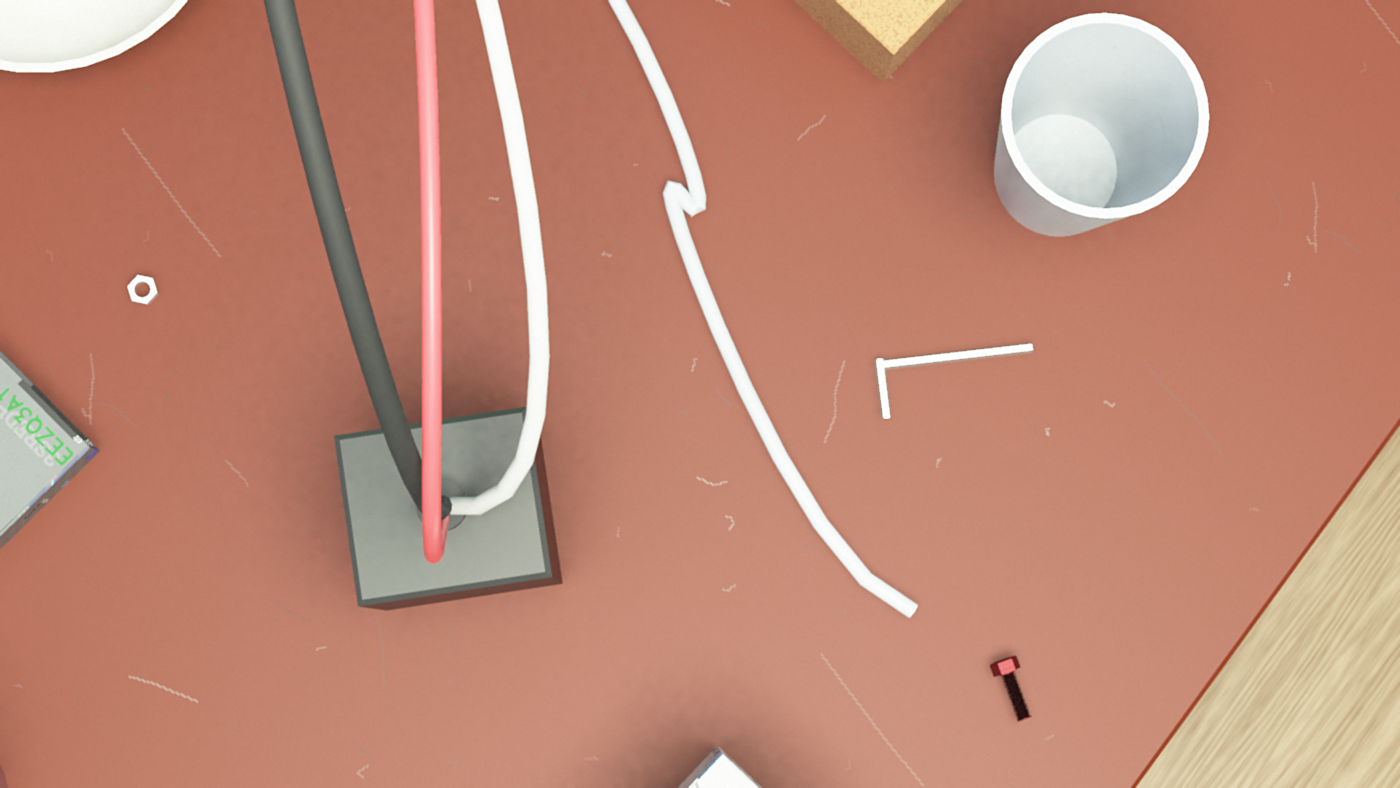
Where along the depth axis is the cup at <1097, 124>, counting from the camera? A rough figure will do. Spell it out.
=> one hundred six centimetres
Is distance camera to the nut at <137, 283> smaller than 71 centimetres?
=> no
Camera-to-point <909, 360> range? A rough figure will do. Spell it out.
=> one hundred six centimetres
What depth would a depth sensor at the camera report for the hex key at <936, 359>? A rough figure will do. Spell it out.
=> one hundred six centimetres
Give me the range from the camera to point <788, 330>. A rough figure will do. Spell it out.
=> one hundred six centimetres
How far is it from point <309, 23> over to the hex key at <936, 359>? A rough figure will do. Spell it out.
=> twenty-seven centimetres
